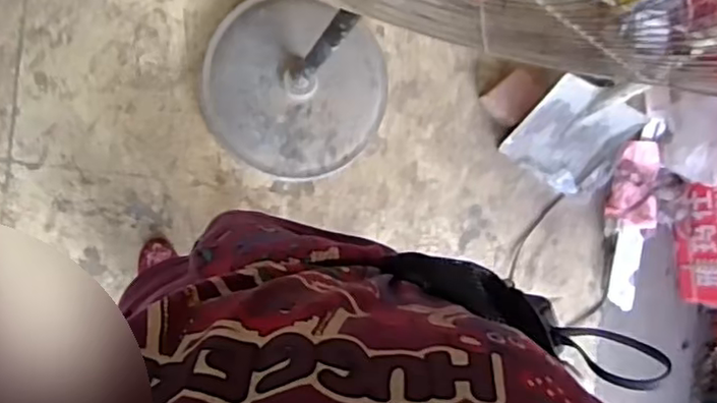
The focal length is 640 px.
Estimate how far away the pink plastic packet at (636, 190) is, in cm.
156.5
